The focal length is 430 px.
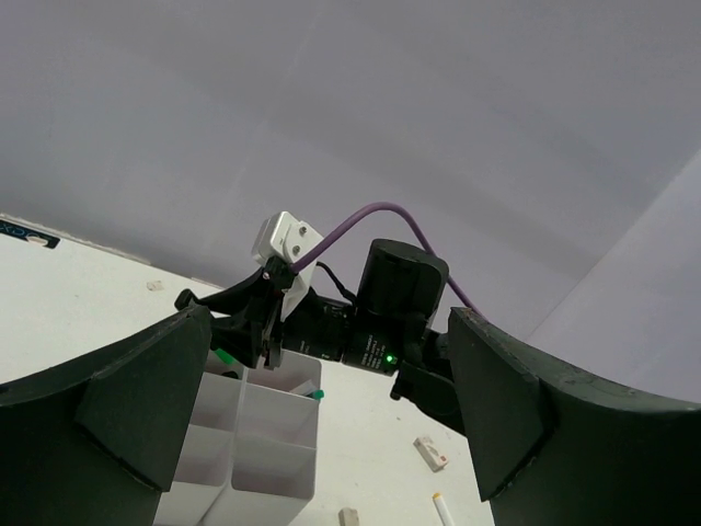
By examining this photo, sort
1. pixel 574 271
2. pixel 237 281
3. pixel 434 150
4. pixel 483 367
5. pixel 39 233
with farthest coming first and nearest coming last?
pixel 574 271 > pixel 237 281 > pixel 434 150 > pixel 39 233 > pixel 483 367

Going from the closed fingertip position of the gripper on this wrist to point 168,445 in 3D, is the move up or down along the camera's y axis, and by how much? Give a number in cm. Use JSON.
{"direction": "down", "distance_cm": 3.1}

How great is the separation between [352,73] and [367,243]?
31.4cm

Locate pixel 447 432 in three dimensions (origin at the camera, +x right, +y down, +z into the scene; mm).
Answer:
(194, 305, 790)

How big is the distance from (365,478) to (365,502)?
0.04 metres

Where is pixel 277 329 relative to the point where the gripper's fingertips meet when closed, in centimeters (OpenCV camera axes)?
(-4.8, 3.5, 20.7)

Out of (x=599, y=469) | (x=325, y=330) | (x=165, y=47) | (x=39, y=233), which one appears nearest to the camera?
(x=599, y=469)

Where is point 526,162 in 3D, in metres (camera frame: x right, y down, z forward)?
(0.353, -0.200, 0.820)

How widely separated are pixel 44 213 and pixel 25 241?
0.09 meters

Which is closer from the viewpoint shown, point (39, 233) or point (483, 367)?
point (483, 367)

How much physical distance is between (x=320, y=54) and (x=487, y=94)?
0.30 meters

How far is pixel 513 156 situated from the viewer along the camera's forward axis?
808 millimetres

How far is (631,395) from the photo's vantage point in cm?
7.4

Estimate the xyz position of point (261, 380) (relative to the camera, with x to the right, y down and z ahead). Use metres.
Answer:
(-0.099, 0.139, 0.525)

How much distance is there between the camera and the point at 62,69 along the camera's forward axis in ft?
1.95

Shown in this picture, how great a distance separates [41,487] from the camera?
6.9cm

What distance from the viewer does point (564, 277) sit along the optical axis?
1.01 meters

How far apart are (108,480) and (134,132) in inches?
26.76

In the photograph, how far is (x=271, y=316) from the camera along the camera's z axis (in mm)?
347

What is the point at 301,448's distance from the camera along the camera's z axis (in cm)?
46.6

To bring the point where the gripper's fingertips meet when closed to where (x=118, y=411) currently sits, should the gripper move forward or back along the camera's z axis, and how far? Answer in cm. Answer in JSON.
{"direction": "back", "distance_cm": 5.9}

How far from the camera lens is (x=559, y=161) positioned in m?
0.83

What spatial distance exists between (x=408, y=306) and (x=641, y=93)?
761 mm

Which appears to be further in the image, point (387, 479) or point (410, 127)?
point (410, 127)

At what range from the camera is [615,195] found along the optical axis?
0.91m

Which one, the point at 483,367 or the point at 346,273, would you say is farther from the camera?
the point at 346,273

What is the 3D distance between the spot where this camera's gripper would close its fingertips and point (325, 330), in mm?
211
